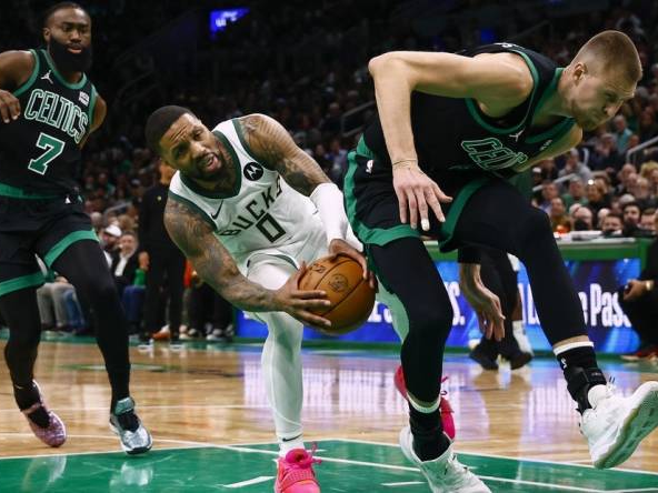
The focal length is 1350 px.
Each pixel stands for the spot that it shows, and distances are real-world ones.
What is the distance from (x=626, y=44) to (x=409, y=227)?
37.3 inches

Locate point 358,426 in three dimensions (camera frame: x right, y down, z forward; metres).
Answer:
(0.15, 0.95, 7.11)

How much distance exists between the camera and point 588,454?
232 inches

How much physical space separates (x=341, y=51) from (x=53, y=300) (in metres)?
11.0

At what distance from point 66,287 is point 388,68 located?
46.8 ft

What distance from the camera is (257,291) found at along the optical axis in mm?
4872

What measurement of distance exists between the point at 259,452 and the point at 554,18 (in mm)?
18813

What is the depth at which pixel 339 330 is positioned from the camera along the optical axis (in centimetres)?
475

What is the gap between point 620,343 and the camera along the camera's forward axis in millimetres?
12124

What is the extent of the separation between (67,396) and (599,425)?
5576mm

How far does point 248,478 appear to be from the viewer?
208 inches

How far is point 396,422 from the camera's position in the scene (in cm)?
730

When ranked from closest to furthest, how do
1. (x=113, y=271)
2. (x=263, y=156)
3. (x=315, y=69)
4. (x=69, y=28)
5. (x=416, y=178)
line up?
1. (x=416, y=178)
2. (x=263, y=156)
3. (x=69, y=28)
4. (x=113, y=271)
5. (x=315, y=69)

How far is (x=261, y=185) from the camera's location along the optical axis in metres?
5.37

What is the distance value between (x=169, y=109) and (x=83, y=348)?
1008 centimetres

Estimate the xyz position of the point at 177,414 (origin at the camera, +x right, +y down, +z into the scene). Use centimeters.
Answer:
(-87, 97, 778)

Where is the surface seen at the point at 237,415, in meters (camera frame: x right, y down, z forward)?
(-0.52, 0.96, 7.66)

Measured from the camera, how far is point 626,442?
13.2ft

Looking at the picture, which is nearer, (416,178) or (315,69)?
(416,178)

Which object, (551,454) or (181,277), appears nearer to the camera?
(551,454)

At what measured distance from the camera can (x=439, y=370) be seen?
464 cm

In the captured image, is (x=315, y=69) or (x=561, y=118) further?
(x=315, y=69)

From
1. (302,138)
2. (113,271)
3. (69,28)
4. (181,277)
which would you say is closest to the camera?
(69,28)
